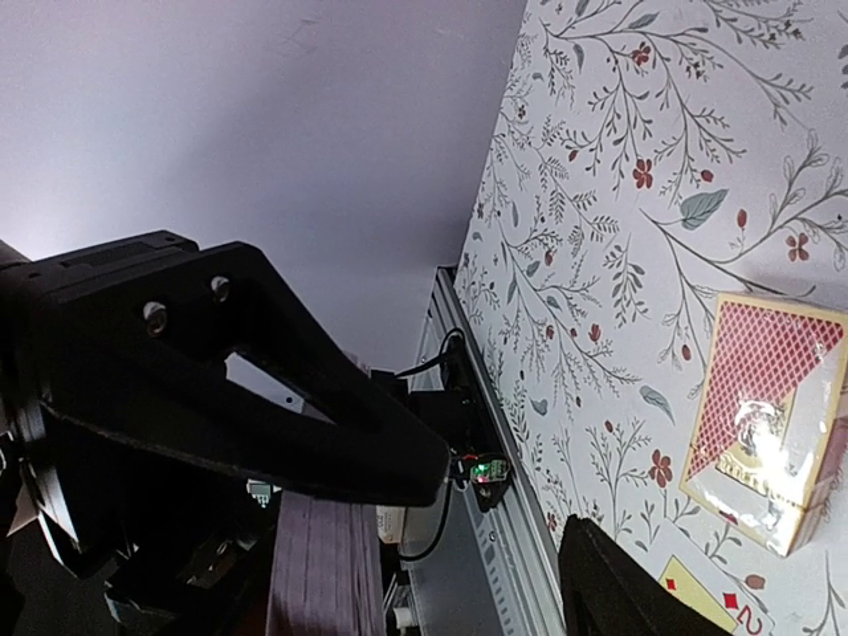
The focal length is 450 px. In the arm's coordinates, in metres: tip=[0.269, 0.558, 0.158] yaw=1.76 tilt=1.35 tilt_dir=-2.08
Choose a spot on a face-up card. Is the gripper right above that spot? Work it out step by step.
Face-up card: pixel (681, 569)
Spot straight below the gripper: (769, 472)
Offset right in the picture ~ -0.067 m
Offset up in the picture ~ -0.057 m
Picture right, in the arm's axes = (cos(yaw), sin(yaw)) = (cos(1.76), sin(1.76)) = (-0.188, 0.982)
Picture up, in the arm's axes = (-sin(yaw), cos(yaw)) = (-0.982, -0.188)
Move = offset right * picture right + offset up * picture up = -0.067 * (-0.188, 0.982) + (-0.057) * (-0.982, -0.188) = (0.069, -0.055) m
Target = tip + move = (0.269, 0.558) + (0.069, -0.055) = (0.338, 0.503) m
Length of the move = sqrt(0.069**2 + (-0.055)**2) = 0.088 m
Lined up (within 0.02 m)? 0.088 >= 0.02, so no
